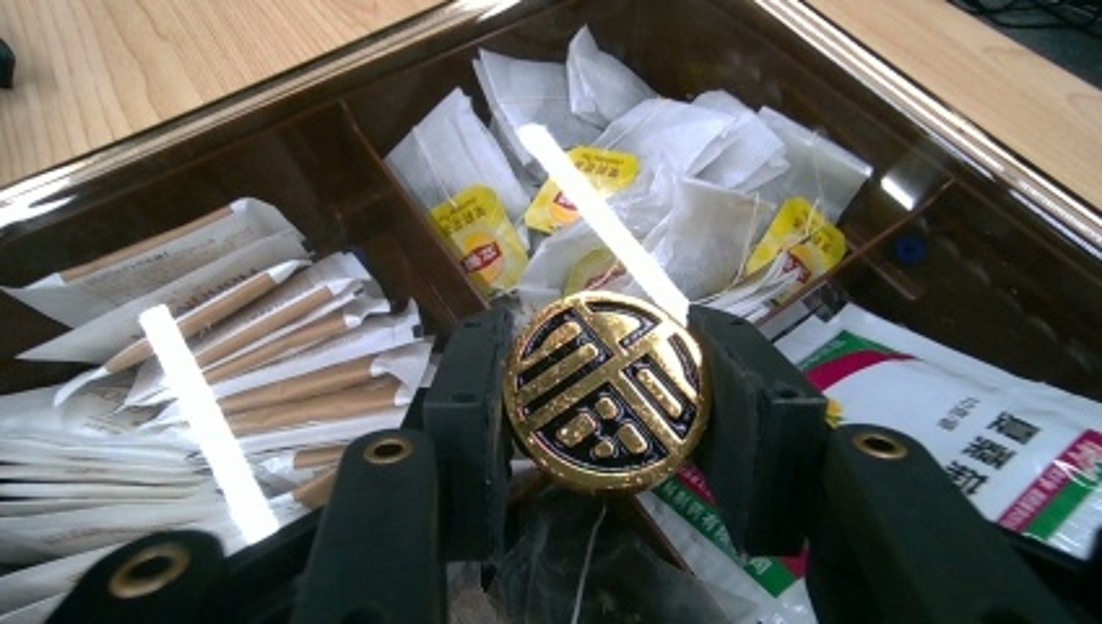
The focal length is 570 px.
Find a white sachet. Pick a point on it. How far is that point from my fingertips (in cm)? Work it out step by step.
Where the fingertips would meet: at (594, 344), depth ≈ 11.2 cm
White sachet: at (79, 292), depth ≈ 14.6 cm
Forward = object depth - fingertip depth = 14.6 - 11.2 = 3.4 cm
Right of the fingertips ≈ -13.2 cm
Down from the fingertips ≈ -1.2 cm
Straight-line distance = √(forward² + right² + down²) = √(3.4² + (-13.2)² + (-1.2)²) = 13.7 cm
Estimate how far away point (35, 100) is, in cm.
25.0
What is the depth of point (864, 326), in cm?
15.9
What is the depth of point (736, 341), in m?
0.086
